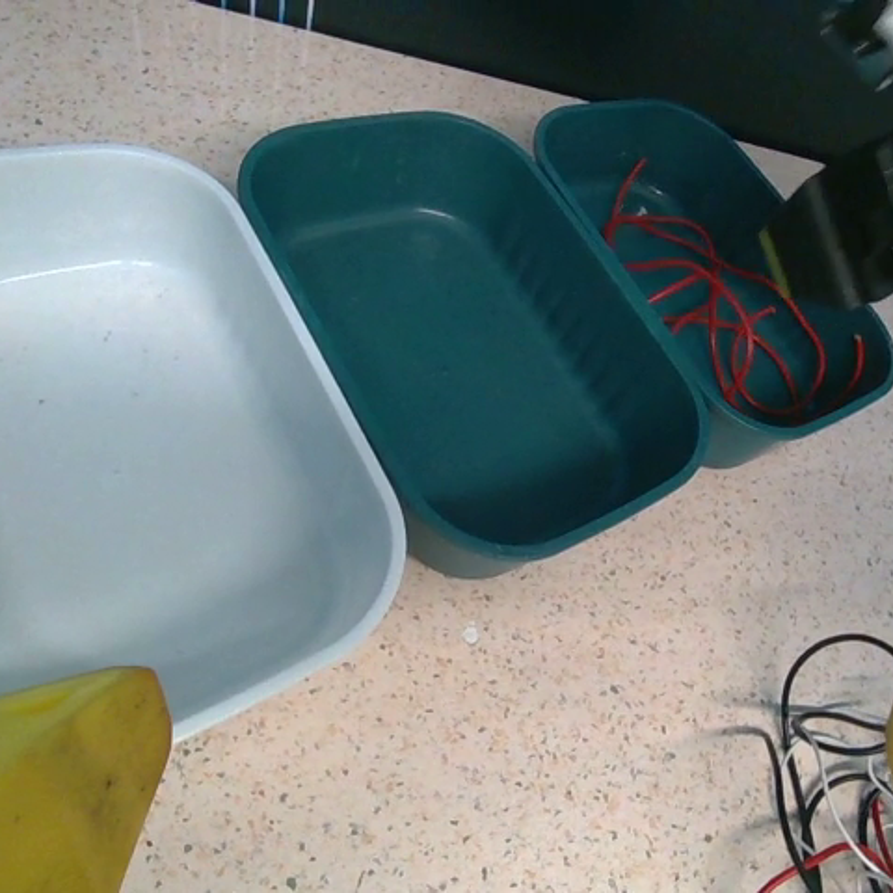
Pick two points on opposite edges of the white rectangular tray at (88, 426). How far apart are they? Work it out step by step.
True size ≈ 22.4 cm
Opposite edges: (162, 155), (162, 685)
Apparent size = 685 - 155 = 530 px
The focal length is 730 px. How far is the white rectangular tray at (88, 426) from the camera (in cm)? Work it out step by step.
Distance = focal length × true size / apparent size = 730 × 22.4 / 530 = 30.9 cm
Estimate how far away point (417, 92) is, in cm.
50.3
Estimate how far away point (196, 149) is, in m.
0.411
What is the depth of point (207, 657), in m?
0.283
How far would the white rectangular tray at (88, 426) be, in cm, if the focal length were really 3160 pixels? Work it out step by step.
Distance = focal length × true size / apparent size = 3160 × 22.4 / 530 = 133.6 cm
